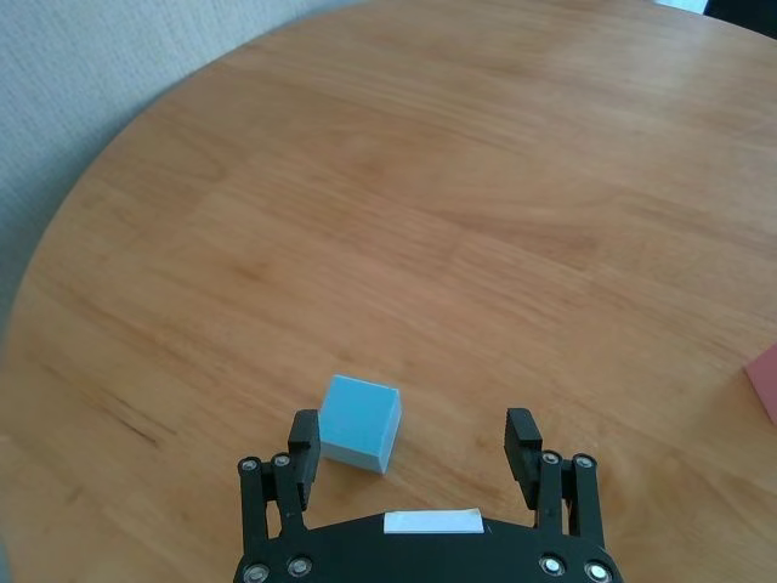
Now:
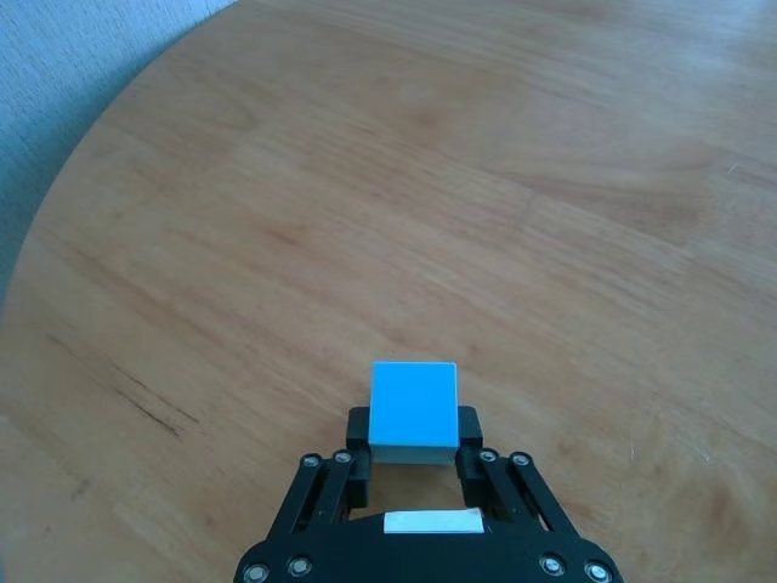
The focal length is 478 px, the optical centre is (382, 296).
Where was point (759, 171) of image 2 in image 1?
[648, 206]
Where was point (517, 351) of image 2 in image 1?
[444, 364]
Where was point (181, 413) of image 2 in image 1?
[161, 427]
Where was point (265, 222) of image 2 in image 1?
[233, 261]
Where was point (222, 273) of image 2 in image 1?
[196, 307]
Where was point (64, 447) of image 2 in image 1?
[60, 460]
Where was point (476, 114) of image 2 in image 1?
[415, 162]
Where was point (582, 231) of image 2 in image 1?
[501, 260]
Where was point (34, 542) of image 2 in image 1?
[35, 541]
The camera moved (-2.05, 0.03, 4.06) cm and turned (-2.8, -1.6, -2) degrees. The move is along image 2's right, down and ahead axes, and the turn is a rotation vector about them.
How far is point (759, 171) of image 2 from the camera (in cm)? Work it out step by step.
Match in image 1: (648, 206)
Lens distortion: small
With the camera's turn undone = (648, 206) rotated by (2.8, 1.6, 2) degrees = (672, 190)
Disparity in x = 672 - 759 = -87 px
Pixels from centre = 672 - 382 = 290 px
Depth = (focal length · move right - pixels from centre · move ahead) / disparity = (478 · (-2.05) - 290 · 4.06) / (-87) = (-979.9 - 1177.4) / (-87) = -2157.3 / (-87) = 24.8 cm
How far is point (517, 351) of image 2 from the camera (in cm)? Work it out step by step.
Match in image 1: (444, 364)
Lens distortion: small
With the camera's turn undone = (444, 364) rotated by (2.8, 1.6, 2) degrees = (455, 343)
Disparity in x = 455 - 517 = -62 px
Pixels from centre = 455 - 382 = 73 px
Depth = (focal length · move right - pixels from centre · move ahead) / disparity = (478 · (-2.05) - 73 · 4.06) / (-62) = (-979.9 - 296.38) / (-62) = -1276.28 / (-62) = 20.6 cm
